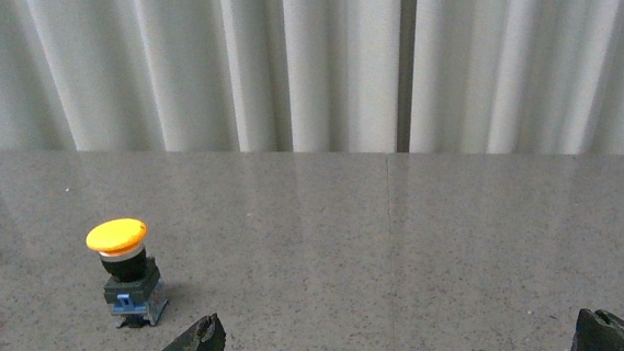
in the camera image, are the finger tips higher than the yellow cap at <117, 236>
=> Nope.
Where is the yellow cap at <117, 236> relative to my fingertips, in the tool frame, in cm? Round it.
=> It's 17 cm to the left, 8 cm down and 18 cm forward.
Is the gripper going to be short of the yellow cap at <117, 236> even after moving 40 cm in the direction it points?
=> Nope.
